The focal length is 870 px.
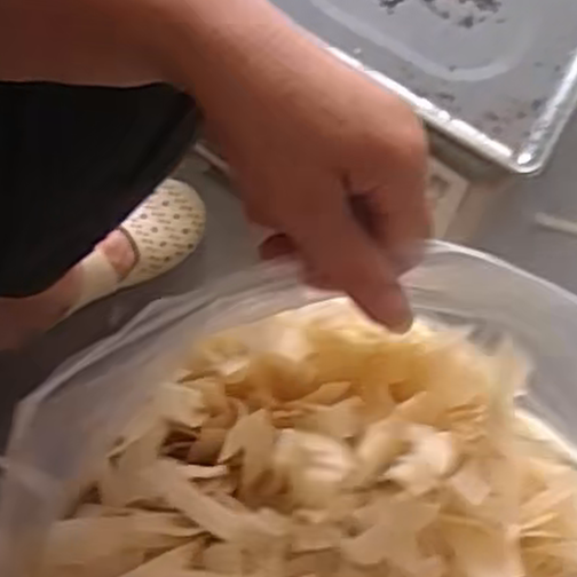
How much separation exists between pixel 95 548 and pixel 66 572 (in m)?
0.02

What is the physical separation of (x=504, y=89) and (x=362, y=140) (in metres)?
0.49

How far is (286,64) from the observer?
0.988 feet

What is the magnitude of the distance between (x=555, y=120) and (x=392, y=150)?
485 millimetres

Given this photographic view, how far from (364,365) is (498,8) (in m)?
0.42

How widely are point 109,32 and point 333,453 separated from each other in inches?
9.31

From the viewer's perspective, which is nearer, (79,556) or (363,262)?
(363,262)

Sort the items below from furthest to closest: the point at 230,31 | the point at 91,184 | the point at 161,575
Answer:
the point at 91,184 → the point at 161,575 → the point at 230,31

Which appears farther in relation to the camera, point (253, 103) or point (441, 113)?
point (441, 113)

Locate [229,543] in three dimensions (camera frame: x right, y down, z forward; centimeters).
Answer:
(-3.1, 13.0, 45.3)

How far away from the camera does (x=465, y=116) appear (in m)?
0.75

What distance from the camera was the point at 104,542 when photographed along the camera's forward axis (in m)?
0.41

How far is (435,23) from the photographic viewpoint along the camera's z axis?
767 millimetres

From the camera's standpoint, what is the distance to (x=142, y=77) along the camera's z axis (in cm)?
33.6

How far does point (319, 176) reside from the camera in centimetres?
30.7

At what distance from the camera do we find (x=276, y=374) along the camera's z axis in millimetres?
497

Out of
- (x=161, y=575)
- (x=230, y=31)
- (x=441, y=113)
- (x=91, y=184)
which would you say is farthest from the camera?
(x=441, y=113)

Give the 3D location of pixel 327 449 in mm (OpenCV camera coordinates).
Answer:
(19, 80, 444)

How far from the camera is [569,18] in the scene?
78.0 centimetres

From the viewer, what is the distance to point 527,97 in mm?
755

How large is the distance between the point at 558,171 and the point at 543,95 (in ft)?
0.39

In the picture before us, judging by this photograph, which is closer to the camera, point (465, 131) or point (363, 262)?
point (363, 262)

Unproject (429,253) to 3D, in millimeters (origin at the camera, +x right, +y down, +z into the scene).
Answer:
(53, -14, 339)
